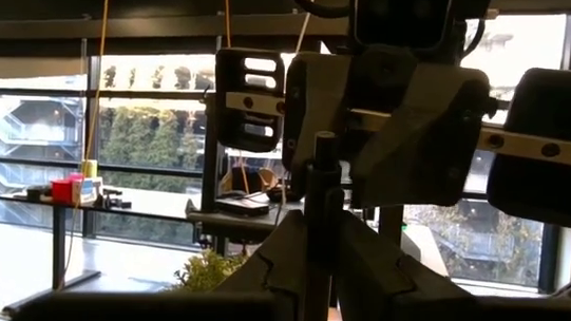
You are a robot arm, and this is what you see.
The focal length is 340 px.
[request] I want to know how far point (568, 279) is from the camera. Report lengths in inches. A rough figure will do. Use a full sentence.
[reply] In camera coordinates, point (568, 279) has a depth of 104 inches.
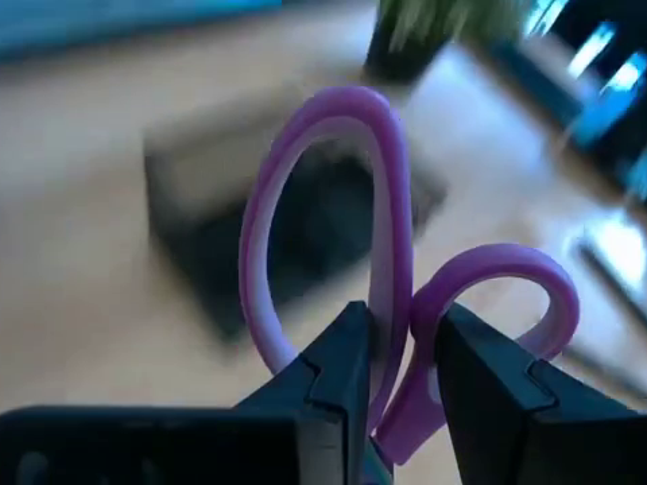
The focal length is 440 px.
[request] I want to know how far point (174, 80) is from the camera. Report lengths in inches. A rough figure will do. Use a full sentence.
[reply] In camera coordinates, point (174, 80) has a depth of 16 inches.
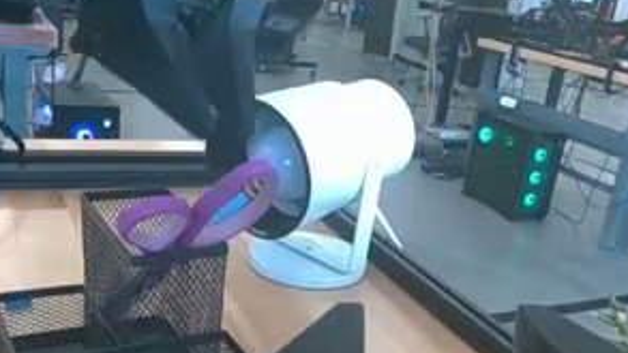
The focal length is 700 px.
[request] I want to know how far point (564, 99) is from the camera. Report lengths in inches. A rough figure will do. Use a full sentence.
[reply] In camera coordinates, point (564, 99) has a depth of 149 inches.
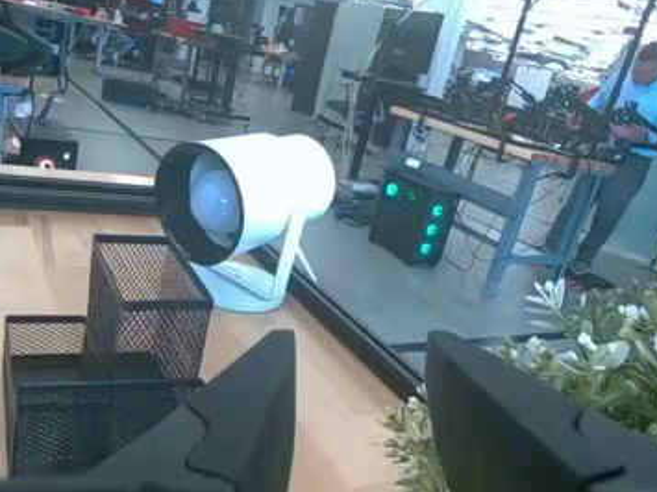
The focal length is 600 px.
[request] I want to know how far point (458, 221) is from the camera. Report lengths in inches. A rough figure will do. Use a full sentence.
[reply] In camera coordinates, point (458, 221) has a depth of 156 inches.
